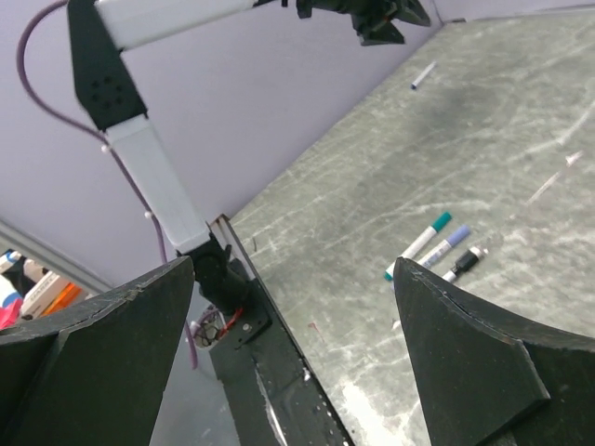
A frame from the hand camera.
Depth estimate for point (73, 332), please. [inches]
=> About 2.9 in
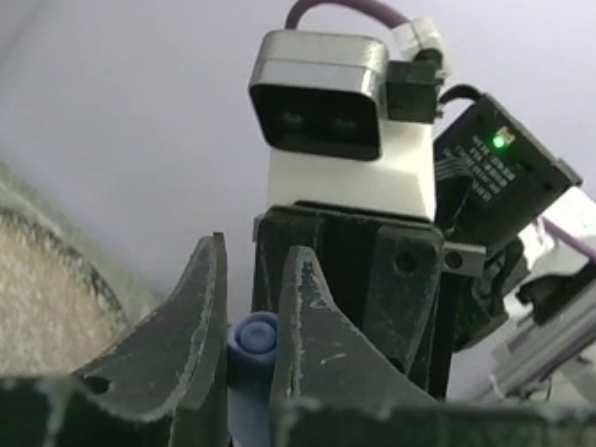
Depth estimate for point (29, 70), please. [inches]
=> About 30.5 in
